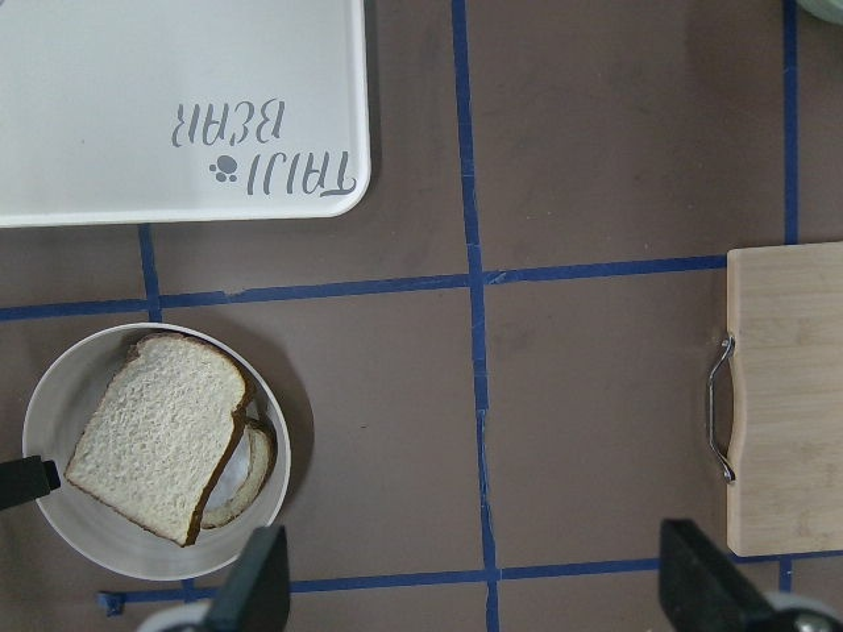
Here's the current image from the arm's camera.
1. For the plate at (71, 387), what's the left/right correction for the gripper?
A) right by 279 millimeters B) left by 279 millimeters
B)
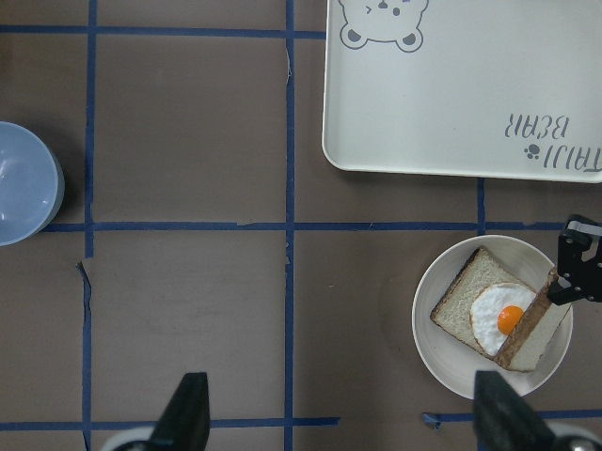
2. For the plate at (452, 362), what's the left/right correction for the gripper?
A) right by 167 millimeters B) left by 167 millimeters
A)
